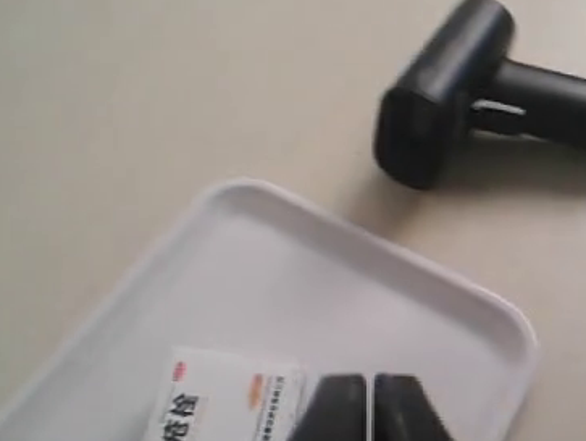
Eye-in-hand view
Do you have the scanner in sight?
yep
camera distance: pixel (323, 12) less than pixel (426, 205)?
nope
